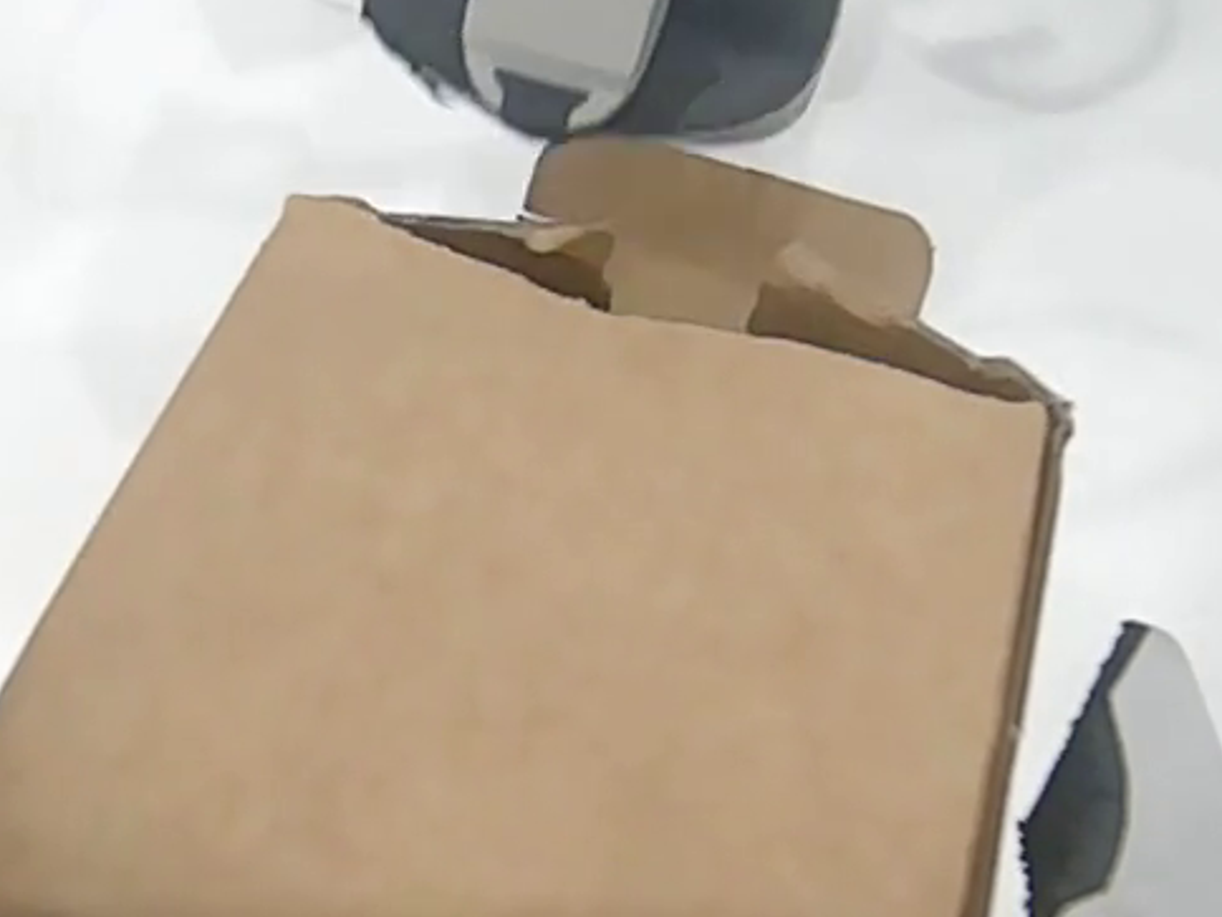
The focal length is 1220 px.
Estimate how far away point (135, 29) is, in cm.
26.5
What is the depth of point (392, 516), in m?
0.11
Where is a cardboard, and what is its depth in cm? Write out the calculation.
Location: (501, 738)
Opposite edges: (124, 480), (1001, 808)
Span in the image = sqrt((1001 - 124)**2 + (808 - 480)**2) = 936 px
Physical span ~ 8.0 cm
Distance = focal length * physical span / span in the image = 1220 * 8.0 / 936 = 10.4 cm
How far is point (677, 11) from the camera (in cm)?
14.6
